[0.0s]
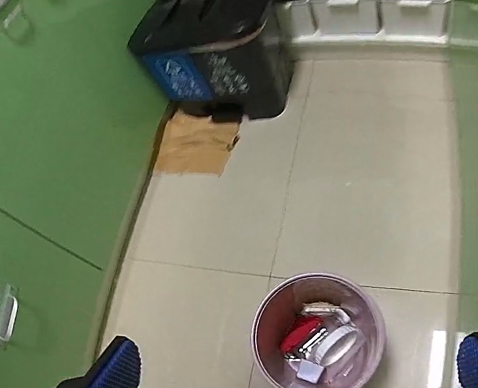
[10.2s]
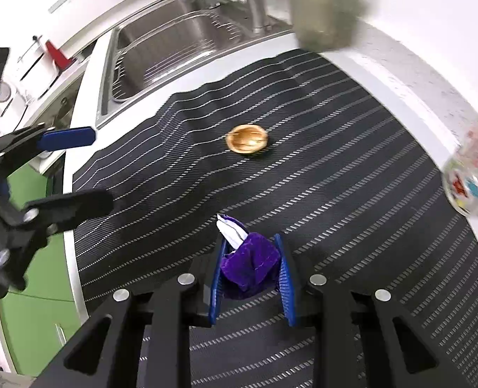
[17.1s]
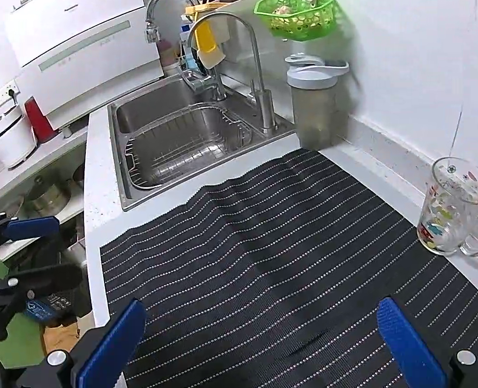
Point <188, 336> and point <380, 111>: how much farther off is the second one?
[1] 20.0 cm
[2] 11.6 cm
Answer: [2]
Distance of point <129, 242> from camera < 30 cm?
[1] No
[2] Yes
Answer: [1]
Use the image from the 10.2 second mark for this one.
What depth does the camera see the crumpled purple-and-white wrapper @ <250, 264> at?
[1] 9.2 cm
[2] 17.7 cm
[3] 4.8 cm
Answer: [1]
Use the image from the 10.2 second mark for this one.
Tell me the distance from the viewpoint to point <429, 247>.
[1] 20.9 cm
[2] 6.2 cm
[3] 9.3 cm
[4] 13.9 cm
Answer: [4]
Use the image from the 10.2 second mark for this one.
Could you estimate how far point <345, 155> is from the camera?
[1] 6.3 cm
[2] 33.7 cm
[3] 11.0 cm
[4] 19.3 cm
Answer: [4]
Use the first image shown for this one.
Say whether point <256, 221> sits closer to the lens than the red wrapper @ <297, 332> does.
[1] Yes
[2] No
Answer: [2]
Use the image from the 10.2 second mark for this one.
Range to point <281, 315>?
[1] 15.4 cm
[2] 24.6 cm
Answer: [1]
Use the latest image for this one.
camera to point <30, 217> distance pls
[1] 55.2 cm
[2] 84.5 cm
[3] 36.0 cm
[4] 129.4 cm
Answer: [4]
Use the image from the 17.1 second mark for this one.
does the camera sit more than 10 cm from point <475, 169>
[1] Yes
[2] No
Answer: [1]
